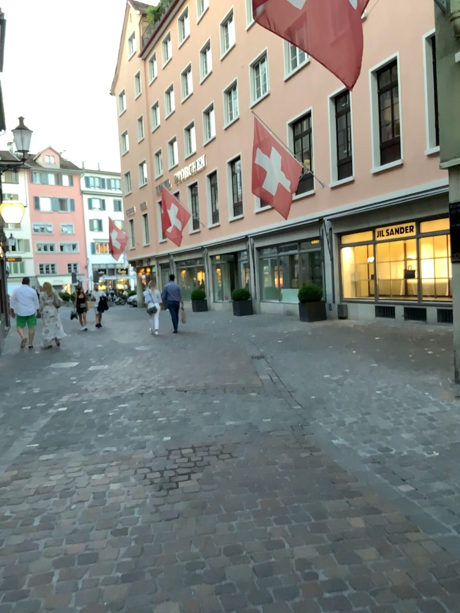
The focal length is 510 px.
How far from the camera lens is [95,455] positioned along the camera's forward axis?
402 cm

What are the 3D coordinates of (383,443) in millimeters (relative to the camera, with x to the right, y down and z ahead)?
(1205, 1118, 4016)

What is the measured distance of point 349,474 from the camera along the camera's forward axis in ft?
11.3

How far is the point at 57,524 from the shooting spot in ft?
9.47

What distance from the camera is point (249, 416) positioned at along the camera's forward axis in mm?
4945

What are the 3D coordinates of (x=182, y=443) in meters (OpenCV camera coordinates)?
(-0.39, 1.18, 4.23)

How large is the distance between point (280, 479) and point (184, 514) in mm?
761

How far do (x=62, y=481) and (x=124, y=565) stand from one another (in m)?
1.28

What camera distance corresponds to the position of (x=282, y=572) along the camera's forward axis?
229 centimetres

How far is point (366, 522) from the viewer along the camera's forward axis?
274cm

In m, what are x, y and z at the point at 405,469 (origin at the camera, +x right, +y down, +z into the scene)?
(1.19, 1.14, 3.47)

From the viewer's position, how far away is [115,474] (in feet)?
11.8

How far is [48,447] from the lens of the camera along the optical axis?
428 centimetres

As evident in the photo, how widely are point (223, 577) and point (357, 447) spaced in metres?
1.95

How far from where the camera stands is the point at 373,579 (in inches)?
87.2
